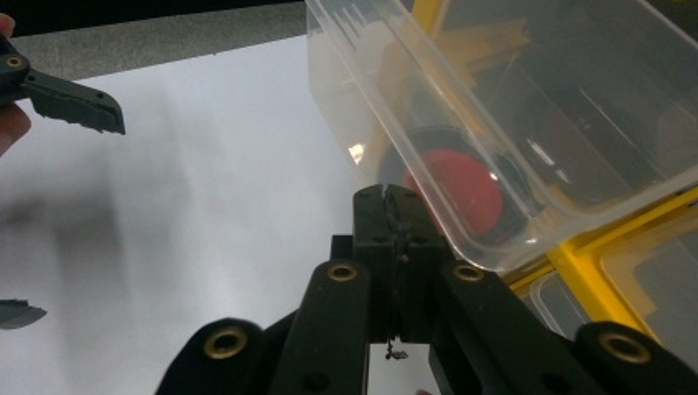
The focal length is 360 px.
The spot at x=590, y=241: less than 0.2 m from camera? Yes
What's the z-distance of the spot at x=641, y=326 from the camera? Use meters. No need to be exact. 0.13 m
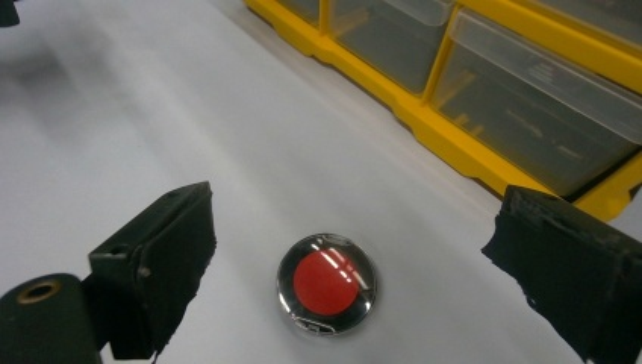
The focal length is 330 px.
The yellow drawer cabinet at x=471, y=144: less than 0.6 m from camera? Yes
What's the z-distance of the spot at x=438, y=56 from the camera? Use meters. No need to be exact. 0.22 m
